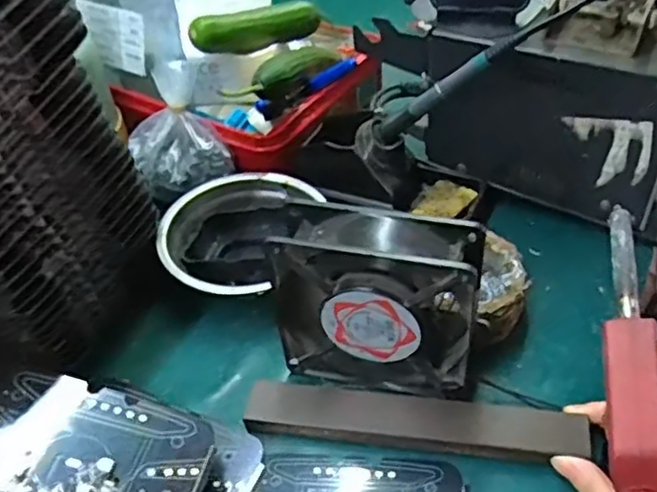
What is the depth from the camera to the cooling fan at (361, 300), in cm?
40.7
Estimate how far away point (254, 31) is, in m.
0.563
